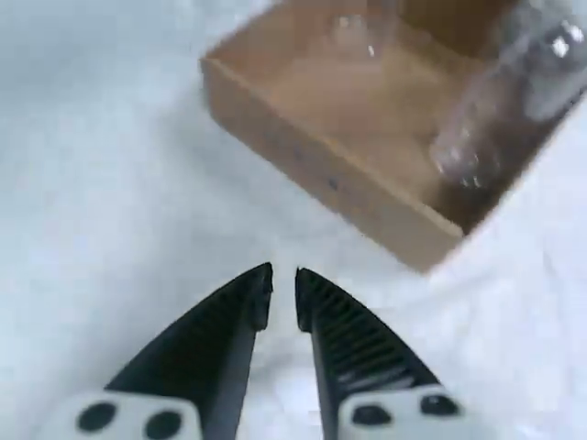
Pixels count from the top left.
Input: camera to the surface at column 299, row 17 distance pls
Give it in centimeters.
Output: Looks like 25.6 centimeters.
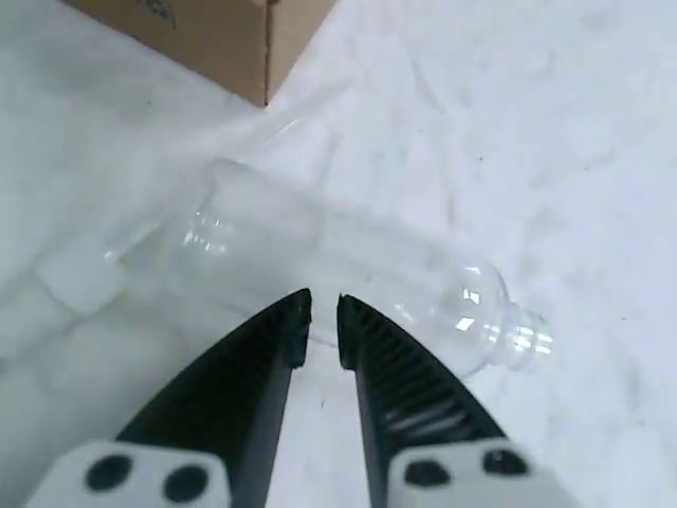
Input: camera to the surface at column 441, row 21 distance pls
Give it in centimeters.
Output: Looks like 21.3 centimeters.
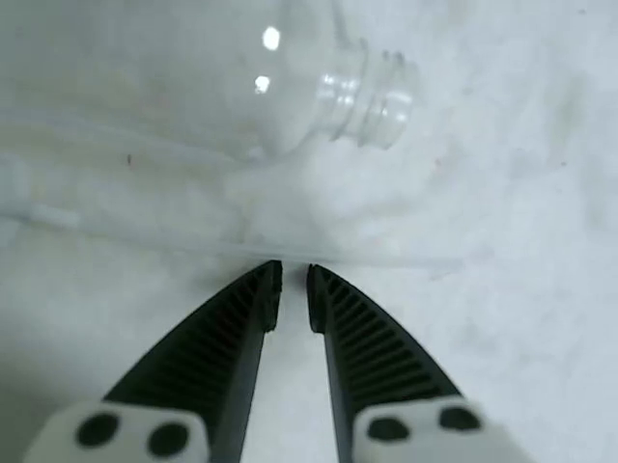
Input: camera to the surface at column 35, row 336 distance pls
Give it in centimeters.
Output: Looks like 13.8 centimeters.
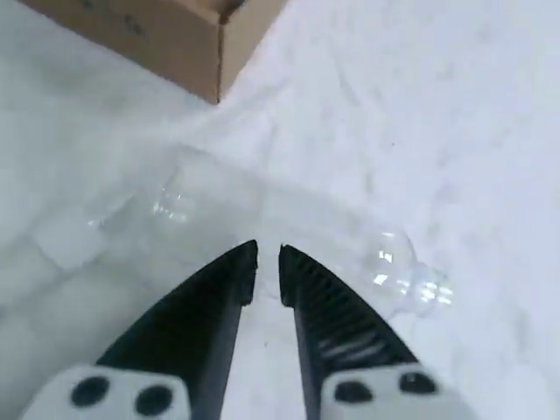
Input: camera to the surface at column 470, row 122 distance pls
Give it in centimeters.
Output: Looks like 21.4 centimeters.
